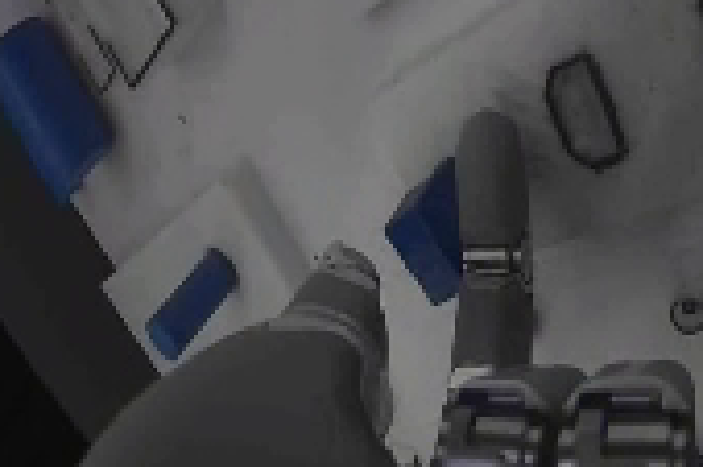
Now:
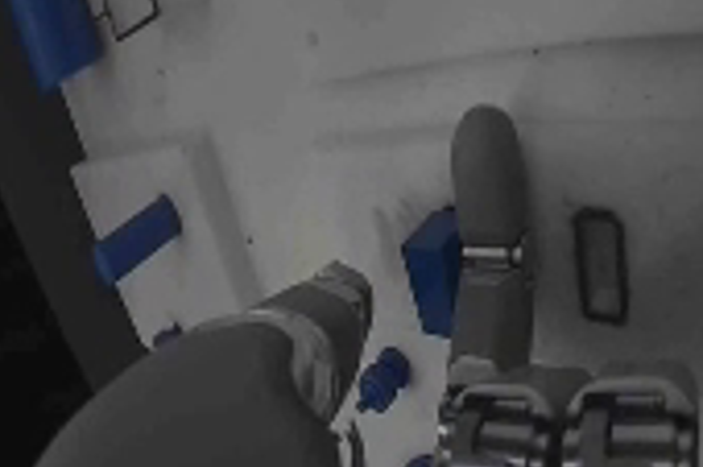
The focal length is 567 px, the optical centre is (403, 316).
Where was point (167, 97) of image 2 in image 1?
[193, 142]
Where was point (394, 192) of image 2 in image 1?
[485, 87]
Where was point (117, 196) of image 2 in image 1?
[155, 281]
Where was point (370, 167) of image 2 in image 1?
[449, 74]
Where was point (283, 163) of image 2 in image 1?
[340, 142]
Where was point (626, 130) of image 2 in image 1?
out of view
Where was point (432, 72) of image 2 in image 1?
out of view
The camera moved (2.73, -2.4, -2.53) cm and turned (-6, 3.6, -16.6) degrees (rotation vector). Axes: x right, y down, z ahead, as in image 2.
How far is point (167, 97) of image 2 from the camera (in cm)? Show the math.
Same point in image 1: (193, 142)
Lens distortion: too large to triangulate
Estimated depth ≈ 22.2 cm
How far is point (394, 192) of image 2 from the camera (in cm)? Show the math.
Same point in image 1: (485, 87)
Lens distortion: too large to triangulate
Estimated depth ≈ 15.4 cm
